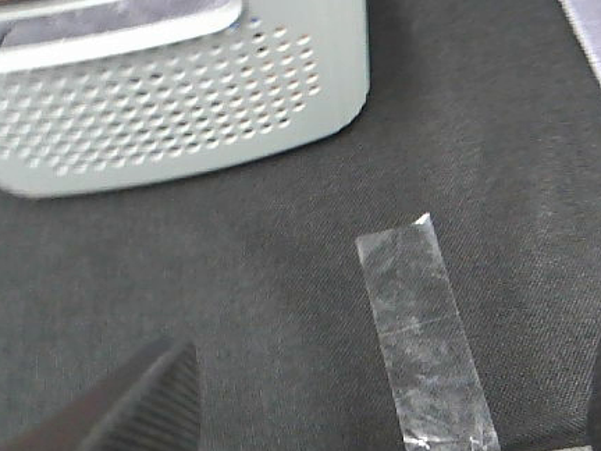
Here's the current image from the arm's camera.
Up or down, going by the wrist camera, to point the end effector at the grey perforated basket @ (x=219, y=56)? -> Up.
Does the TCP fall short of the grey perforated basket @ (x=219, y=56) after 0.5 metres along its heading? Answer yes or no. -> No.
From the jaws, how far left or right is the grey perforated basket @ (x=219, y=56)? -> 0.08 metres left.
